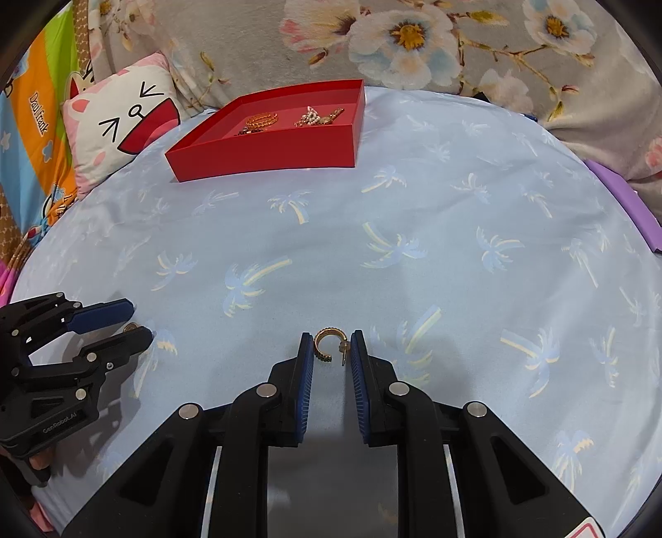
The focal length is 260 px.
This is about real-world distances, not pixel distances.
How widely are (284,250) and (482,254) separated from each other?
0.141m

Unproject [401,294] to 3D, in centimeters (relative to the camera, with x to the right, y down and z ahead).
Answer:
(4.0, 0.9, 14.5)

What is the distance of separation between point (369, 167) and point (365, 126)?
0.412 ft

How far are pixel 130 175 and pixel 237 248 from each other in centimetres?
42.7

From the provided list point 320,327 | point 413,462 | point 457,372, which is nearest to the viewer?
point 413,462

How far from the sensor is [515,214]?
0.186m

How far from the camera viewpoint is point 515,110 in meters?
0.339

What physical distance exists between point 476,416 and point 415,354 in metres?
0.060

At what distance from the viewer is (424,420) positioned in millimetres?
62

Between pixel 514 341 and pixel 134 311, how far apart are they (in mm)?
259

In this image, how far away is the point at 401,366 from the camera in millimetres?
118

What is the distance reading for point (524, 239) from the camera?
0.165m

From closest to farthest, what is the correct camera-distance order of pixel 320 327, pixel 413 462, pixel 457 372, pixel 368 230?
pixel 413 462, pixel 457 372, pixel 320 327, pixel 368 230

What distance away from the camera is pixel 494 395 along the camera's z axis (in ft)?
0.326

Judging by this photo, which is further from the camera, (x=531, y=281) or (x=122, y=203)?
(x=122, y=203)

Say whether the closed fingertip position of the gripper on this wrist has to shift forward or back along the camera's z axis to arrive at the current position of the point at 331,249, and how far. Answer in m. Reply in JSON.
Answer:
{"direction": "forward", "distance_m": 0.044}

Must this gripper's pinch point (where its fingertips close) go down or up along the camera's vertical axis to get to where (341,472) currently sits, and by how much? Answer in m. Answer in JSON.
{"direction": "down", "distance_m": 0.047}

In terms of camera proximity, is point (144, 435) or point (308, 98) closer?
point (144, 435)

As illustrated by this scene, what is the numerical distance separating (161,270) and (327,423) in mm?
175

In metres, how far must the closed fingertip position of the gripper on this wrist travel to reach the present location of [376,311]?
0.031

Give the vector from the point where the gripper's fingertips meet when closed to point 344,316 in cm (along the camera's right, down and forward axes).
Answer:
(0.6, -1.6, 1.0)

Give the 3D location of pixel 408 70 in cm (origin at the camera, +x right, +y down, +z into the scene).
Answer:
(15.2, -41.8, 37.2)

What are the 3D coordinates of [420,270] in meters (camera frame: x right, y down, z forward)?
(0.055, -0.005, 0.155)

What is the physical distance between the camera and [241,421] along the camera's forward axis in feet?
0.203

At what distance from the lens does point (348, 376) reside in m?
0.117

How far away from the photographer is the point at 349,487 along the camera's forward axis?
8.3cm

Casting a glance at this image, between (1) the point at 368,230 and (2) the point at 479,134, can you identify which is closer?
(1) the point at 368,230
